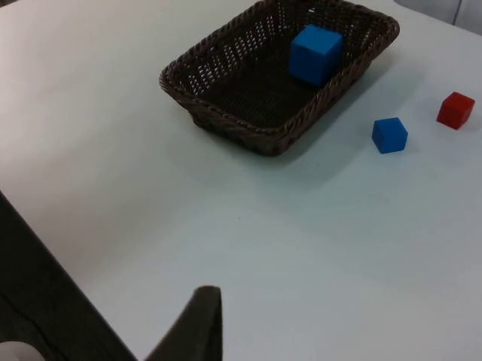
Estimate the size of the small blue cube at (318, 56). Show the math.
Real size ≈ 7.2 cm
Endpoints: (290, 48), (339, 63)
Apparent size = √((339 − 290)² + (63 − 48)²) = 51 px
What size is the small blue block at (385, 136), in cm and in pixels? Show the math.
Real size ≈ 4.1 cm
Endpoints: (372, 138), (407, 133)
Apparent size = √((407 − 372)² + (138 − 133)²) = 35 px
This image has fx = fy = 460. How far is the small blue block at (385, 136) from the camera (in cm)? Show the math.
Distance = focal length × real size ÷ apparent size = 460 × 4.1 ÷ 35 = 53.9 cm
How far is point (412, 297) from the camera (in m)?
0.426
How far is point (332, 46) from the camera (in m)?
0.592
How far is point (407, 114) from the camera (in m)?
0.596
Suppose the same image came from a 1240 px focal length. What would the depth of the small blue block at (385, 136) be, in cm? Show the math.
Distance = focal length × real size ÷ apparent size = 1240 × 4.1 ÷ 35 = 145.3 cm
